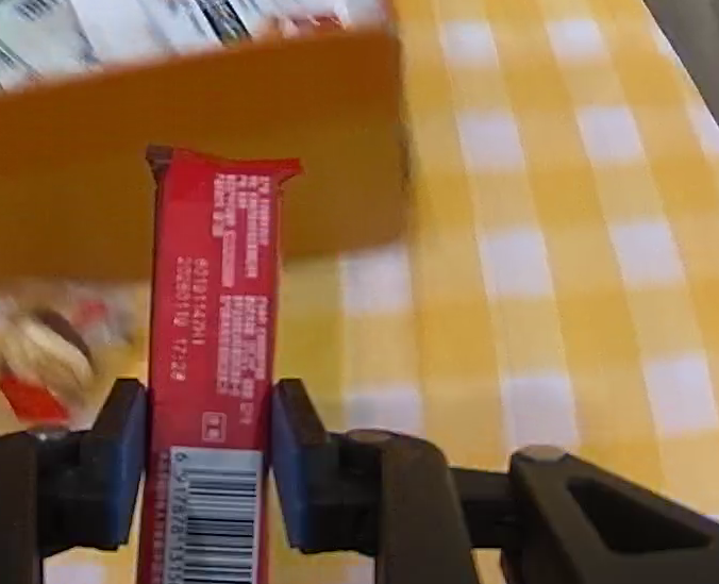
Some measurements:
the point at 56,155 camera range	9.6 inches.
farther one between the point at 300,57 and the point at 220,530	The point at 300,57.
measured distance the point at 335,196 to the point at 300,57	2.7 inches.
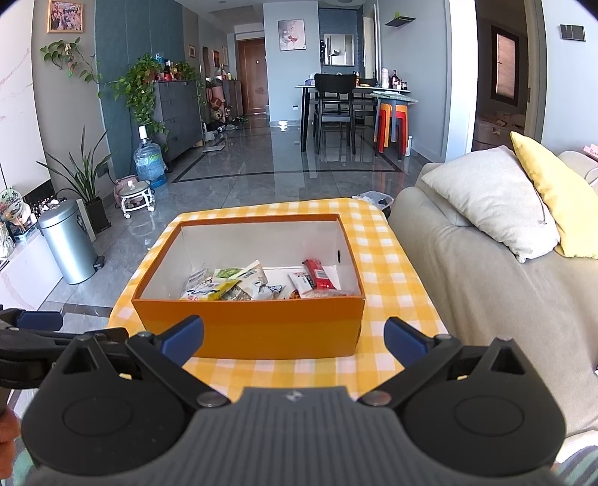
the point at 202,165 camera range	107.0 inches.
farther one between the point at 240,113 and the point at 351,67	The point at 240,113.
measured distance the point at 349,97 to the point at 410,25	45.5 inches.
